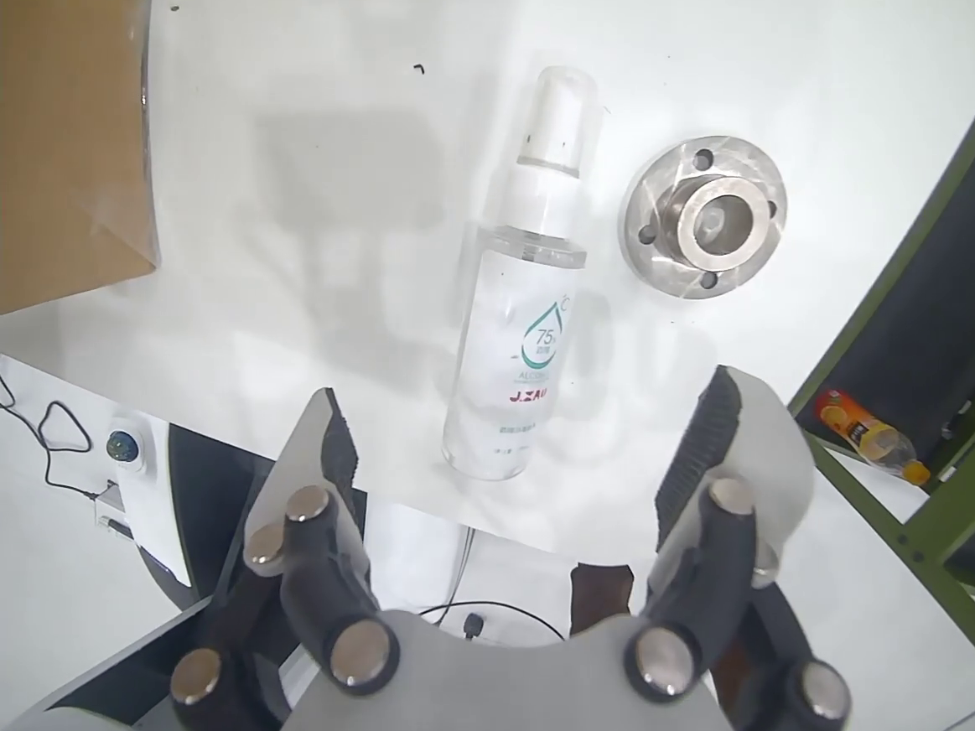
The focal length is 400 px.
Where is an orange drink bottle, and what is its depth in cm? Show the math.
Location: (872, 438)
Edges: (816, 399), (928, 479)
Size in pixels = √((928 − 816)² + (479 − 399)²) = 138 px
Physical size ≈ 20.1 cm
Depth = focal length × physical size / size in pixels = 400 × 20.1 / 138 = 58.3 cm
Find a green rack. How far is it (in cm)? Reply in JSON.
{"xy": [948, 358], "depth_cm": 64.1}
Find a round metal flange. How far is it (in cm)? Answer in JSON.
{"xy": [702, 216], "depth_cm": 14.4}
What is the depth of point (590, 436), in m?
0.192
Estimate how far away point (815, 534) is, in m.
0.985
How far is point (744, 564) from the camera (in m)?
0.064
